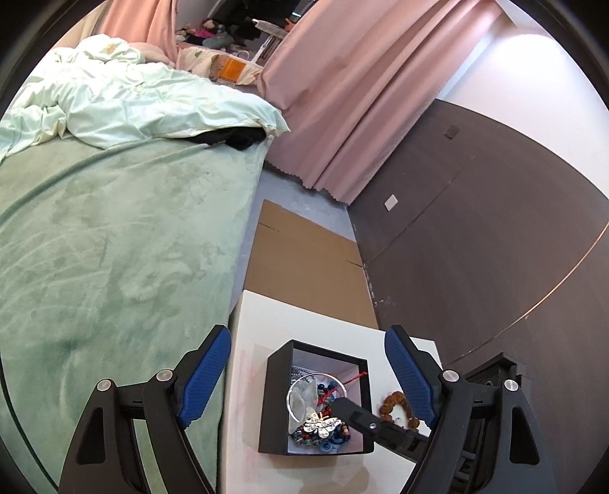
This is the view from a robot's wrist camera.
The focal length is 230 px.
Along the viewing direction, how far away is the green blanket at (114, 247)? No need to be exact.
The depth is 22 cm.
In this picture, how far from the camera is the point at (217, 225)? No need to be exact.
About 35 cm from the camera.
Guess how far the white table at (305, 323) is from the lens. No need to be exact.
Maybe 32 cm.
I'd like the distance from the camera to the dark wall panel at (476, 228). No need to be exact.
That's 76 cm.
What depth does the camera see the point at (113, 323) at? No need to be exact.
The depth is 17 cm.
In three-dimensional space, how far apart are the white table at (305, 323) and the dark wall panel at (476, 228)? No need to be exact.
It comes to 85 cm.
